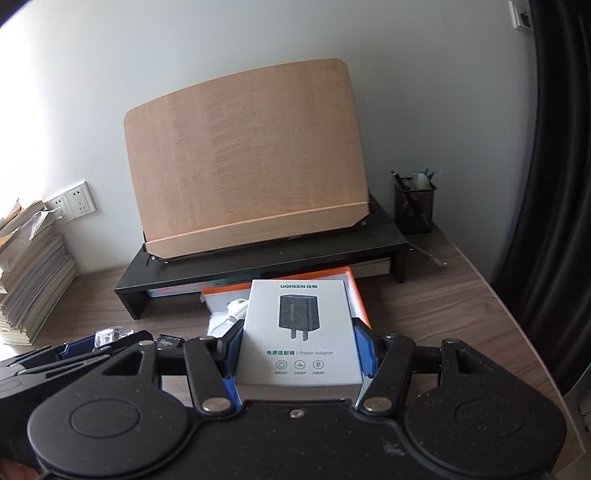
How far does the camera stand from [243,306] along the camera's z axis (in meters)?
0.35

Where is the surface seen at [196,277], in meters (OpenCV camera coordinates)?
(-0.152, 0.028, 0.397)

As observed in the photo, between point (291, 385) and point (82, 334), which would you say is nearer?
point (291, 385)

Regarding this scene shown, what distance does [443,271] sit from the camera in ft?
1.38

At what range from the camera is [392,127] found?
1.584 feet

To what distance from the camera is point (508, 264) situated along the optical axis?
0.63m

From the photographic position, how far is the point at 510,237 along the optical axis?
636 millimetres

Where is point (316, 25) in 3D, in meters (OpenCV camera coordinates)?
(0.036, -0.427, 0.368)

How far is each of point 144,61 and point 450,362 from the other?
0.63 metres

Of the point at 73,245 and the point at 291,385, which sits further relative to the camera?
the point at 73,245

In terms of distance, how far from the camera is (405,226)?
0.53 metres

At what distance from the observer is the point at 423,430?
0.146 ft

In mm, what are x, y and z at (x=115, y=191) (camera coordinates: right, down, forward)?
(-420, -156, 524)

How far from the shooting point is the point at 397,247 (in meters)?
0.38

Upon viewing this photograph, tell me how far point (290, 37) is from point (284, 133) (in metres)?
0.21

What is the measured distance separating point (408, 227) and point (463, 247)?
0.832ft

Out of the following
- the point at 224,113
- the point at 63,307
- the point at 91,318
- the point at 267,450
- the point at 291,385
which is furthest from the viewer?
the point at 63,307

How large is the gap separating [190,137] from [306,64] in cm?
21.4

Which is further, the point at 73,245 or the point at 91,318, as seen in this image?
the point at 73,245

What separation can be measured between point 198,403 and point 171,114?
44.9 centimetres

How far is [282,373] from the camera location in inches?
4.02

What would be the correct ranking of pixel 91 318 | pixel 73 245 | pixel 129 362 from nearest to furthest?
1. pixel 129 362
2. pixel 91 318
3. pixel 73 245

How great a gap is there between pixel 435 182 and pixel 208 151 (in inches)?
18.69
